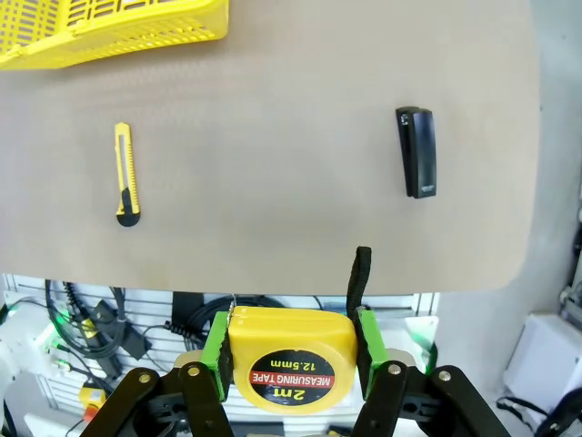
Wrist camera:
The yellow tape measure at (292, 360) is how far from the camera? A rough figure will do.
about 12cm
The surface at (105, 81) is how far from the camera? A rough figure will do.
about 39cm
The surface at (45, 145) is how far from the camera? A rough figure will do.
about 40cm
The surface at (463, 257) is how far from the camera? A rough figure will do.
about 46cm
The surface at (153, 367) is how far from the camera? A rough figure will do.
about 66cm
The surface at (253, 289) is how far from the camera? A rough figure will do.
about 46cm
Tell me whether the surface at (519, 399) is closer to the camera than the surface at (536, 98).
no
How distant is the surface at (45, 145) from the yellow tape measure at (292, 360)? A rough figure will do.
about 51cm
